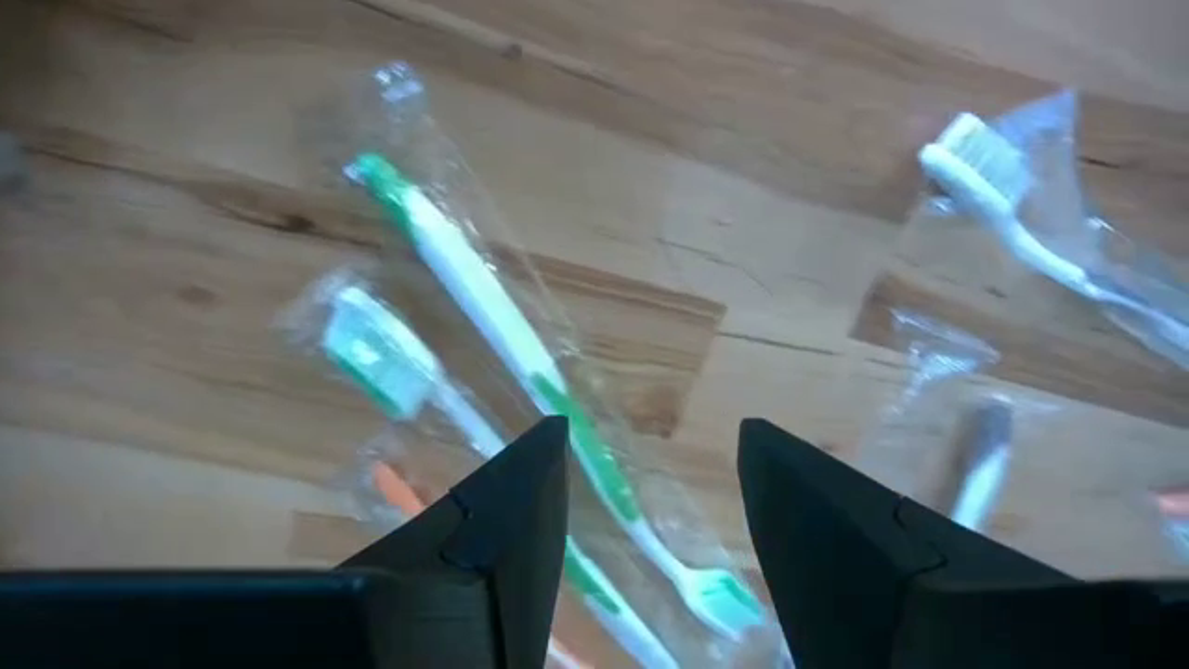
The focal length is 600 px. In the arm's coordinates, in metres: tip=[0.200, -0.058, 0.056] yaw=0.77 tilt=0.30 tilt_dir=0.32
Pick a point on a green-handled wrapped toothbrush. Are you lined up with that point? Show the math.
Green-handled wrapped toothbrush: at (530, 372)
Going straight down, the gripper lands at: (589, 333)
Gap right in the image ≈ -0.015 m
Gap up in the image ≈ -0.009 m
Image right, in the arm's axes = (cos(yaw), sin(yaw)) = (cos(0.77), sin(0.77)) = (0.718, 0.696)
Image up, in the arm's axes = (-sin(yaw), cos(yaw)) = (-0.696, 0.718)
Move = gap right · image right + gap up · image up = -0.015 · (0.718, 0.696) + (-0.009) · (-0.696, 0.718) = (-0.005, -0.017) m
Goal = tip + move = (0.200, -0.058) + (-0.005, -0.017) = (0.195, -0.075) m
Length of the move = √((-0.005)² + (-0.017)²) = 0.018 m
Lined up (within 0.02 m)? 0.018 < 0.02, so yes
